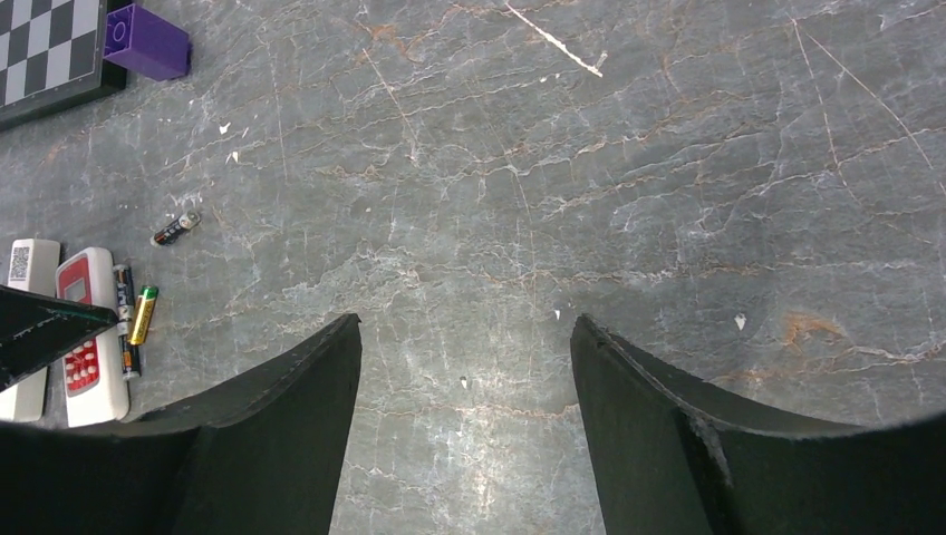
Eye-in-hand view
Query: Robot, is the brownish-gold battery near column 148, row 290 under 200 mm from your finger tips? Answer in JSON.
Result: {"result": false}
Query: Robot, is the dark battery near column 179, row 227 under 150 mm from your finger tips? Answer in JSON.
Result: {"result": false}
